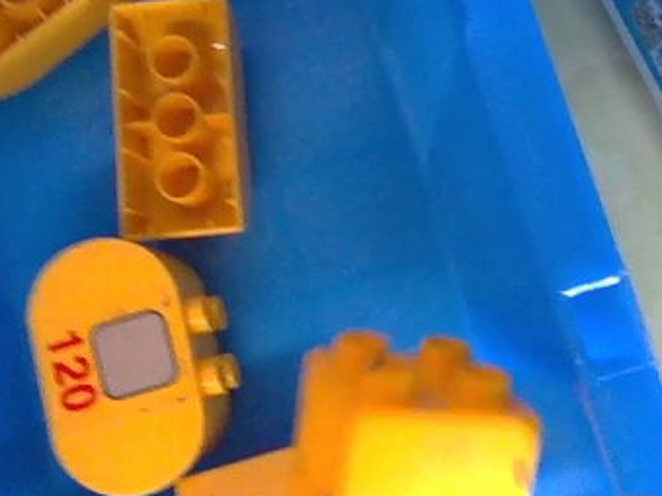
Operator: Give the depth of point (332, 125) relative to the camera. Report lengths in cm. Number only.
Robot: 22.1
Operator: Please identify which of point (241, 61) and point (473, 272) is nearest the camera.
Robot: point (473, 272)
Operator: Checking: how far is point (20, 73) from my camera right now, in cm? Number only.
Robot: 21.3
